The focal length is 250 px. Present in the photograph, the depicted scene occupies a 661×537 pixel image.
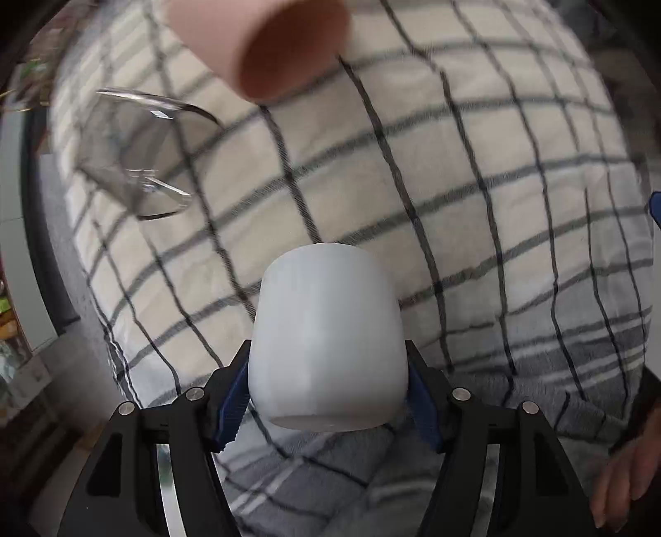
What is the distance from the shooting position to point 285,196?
5.94 inches

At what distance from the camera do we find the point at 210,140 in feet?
0.459

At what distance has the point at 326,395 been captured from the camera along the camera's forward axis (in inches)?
2.93

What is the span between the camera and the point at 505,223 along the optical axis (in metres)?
0.145

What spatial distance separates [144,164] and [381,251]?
19.1 cm

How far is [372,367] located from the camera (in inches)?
3.10

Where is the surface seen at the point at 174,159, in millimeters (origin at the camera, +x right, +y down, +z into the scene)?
(-110, -87, 144)

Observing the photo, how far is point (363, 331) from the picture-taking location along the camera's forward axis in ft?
0.273

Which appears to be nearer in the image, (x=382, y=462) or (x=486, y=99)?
(x=486, y=99)

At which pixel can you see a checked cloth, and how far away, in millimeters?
[454, 174], 139 millimeters

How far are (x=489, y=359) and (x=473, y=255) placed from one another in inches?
3.87

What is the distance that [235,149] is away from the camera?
0.466 ft

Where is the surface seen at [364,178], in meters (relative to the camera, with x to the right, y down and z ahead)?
(0.022, -0.062, 0.144)

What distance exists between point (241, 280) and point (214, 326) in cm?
4.8

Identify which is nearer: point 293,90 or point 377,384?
point 377,384

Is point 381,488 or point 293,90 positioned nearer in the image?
point 293,90

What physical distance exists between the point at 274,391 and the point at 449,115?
7.12 inches

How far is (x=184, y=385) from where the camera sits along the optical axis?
0.671ft

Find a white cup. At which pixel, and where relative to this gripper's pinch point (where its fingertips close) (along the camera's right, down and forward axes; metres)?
(328,343), offset (0.000, -0.015, -0.051)
